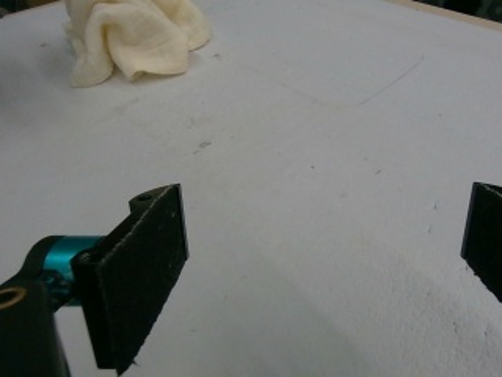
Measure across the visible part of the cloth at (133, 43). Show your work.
Physical span ≈ 12.9 cm
Edges: (72, 43), (204, 43)
Span in pixels = 204 − 72 = 132 px
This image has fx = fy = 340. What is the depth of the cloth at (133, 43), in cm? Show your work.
Distance = focal length × physical span ÷ span in pixels = 340 × 12.9 ÷ 132 = 33.2 cm
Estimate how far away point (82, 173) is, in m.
0.24
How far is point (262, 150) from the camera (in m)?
0.25
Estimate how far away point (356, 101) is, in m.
0.29
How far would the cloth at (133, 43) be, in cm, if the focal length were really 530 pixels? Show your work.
Distance = focal length × physical span ÷ span in pixels = 530 × 12.9 ÷ 132 = 51.8 cm
